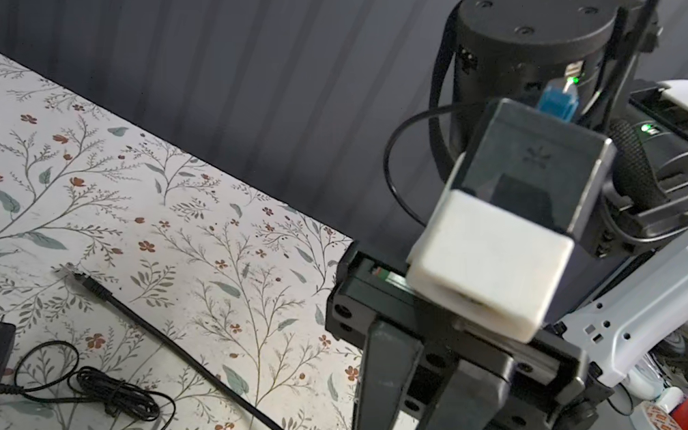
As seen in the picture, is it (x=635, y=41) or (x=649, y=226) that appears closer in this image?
(x=635, y=41)

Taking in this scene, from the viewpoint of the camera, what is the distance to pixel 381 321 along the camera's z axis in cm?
17.2

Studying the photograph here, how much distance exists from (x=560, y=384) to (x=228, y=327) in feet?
1.11

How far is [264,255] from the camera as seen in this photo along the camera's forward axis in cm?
56.2

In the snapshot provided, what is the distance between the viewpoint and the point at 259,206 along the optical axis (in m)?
0.64

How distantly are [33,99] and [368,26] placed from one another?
1.377 feet

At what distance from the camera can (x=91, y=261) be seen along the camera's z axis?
16.68 inches

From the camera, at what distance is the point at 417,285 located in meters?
0.11

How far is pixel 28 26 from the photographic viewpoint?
0.64 meters

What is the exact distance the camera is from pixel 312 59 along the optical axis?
0.64 metres

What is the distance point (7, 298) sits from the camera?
1.160 ft

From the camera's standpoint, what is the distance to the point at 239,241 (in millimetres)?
558

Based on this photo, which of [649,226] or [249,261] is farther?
[249,261]

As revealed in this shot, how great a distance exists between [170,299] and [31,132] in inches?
10.15

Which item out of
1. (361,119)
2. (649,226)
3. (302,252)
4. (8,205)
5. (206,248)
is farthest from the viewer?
(361,119)

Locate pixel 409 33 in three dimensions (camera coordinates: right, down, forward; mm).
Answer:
(83, -212, 619)

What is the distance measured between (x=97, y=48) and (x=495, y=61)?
62.8cm

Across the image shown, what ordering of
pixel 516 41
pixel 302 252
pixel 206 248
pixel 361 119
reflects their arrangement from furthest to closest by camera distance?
1. pixel 361 119
2. pixel 302 252
3. pixel 206 248
4. pixel 516 41

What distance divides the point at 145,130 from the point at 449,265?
68.0cm

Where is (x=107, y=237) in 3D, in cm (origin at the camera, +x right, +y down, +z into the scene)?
(-23.7, 2.3, 45.7)

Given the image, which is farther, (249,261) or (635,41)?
(249,261)

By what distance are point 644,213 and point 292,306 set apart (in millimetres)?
364

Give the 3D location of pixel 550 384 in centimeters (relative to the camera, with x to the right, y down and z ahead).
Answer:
(8.0, 6.3, 17.5)
